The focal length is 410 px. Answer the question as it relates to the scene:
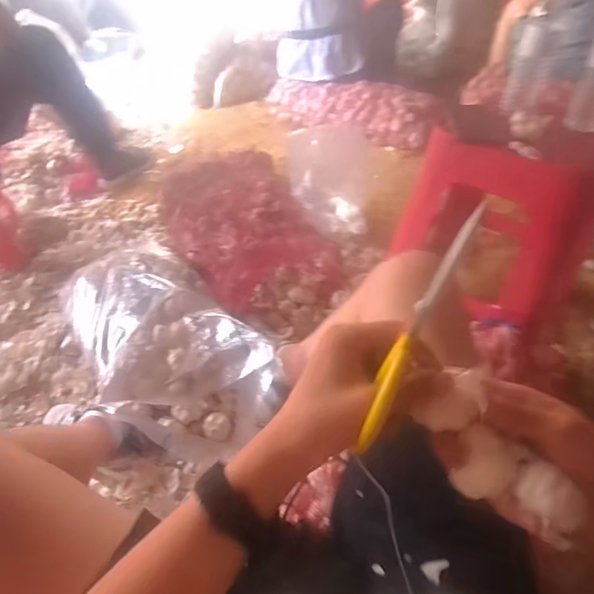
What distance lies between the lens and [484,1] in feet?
6.848

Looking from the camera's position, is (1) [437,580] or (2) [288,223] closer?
(1) [437,580]

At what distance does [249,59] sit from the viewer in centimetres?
214.6

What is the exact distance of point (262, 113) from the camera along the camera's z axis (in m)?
2.055

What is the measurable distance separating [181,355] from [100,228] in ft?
2.596

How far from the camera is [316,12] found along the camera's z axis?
1778 mm

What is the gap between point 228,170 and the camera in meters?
1.269

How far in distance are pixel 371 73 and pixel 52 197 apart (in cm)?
151.6

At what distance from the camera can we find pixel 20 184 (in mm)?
1550

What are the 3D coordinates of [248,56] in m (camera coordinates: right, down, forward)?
(-0.249, -1.247, 2.140)

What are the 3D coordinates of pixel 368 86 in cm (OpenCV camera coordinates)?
(31.4, -92.1, 180.5)

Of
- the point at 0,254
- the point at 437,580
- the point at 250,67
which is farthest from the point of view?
the point at 250,67

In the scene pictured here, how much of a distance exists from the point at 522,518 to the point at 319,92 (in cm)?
192.8

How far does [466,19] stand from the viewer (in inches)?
83.52

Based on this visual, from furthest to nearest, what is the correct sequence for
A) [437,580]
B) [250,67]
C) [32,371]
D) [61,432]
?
[250,67] → [32,371] → [61,432] → [437,580]

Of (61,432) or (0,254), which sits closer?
(61,432)

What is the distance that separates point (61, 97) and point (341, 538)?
1625 mm

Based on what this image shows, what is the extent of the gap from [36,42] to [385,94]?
129.0 cm

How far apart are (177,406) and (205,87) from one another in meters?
1.766

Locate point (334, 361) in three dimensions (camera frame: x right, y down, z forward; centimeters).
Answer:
(2.8, 4.8, 30.2)

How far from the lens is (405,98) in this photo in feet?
5.739

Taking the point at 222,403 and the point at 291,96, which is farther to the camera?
the point at 291,96

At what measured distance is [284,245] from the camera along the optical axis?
1.149 metres
